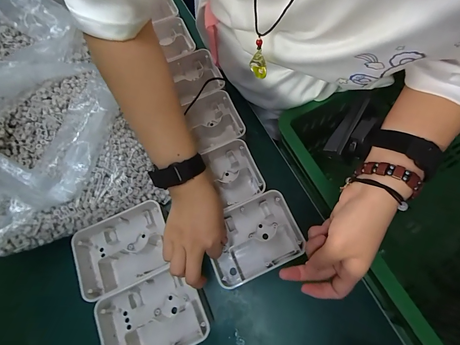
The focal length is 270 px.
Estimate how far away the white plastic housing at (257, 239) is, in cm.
39.2
